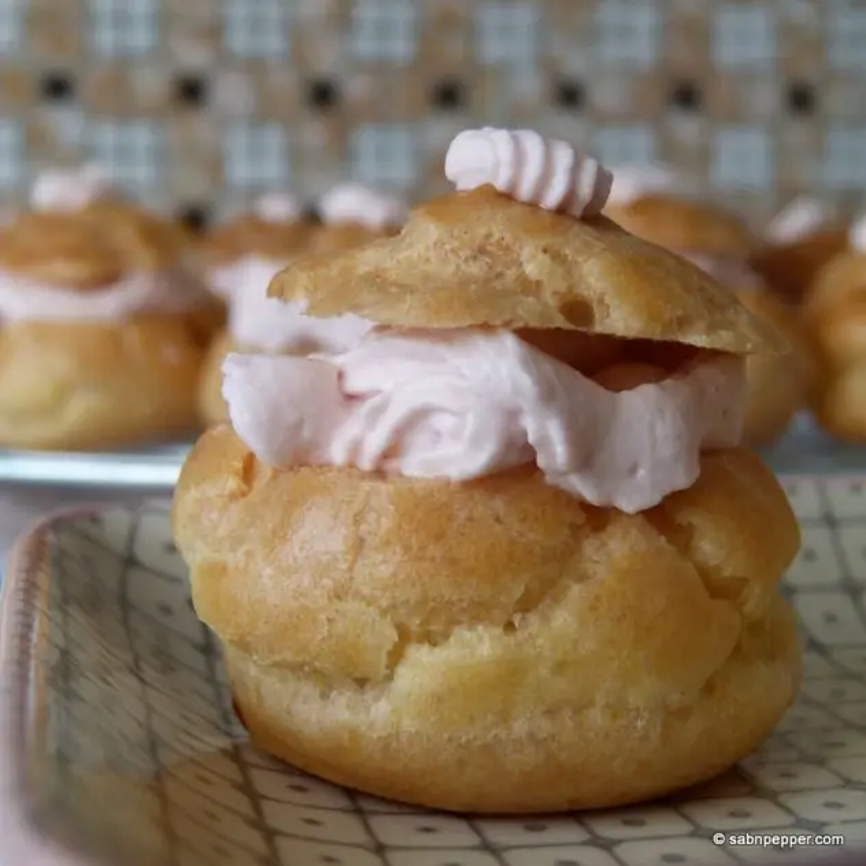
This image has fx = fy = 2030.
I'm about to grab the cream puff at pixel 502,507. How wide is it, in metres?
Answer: about 0.058 m
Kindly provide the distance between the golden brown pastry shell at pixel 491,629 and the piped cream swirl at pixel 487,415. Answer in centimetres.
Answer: about 2.0 cm
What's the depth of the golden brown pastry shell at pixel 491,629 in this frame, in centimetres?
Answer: about 19.0 cm
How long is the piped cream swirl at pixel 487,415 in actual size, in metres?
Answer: about 0.049 m
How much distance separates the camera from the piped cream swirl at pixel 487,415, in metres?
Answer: about 0.189 m
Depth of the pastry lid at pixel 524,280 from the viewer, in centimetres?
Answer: about 19.2 cm
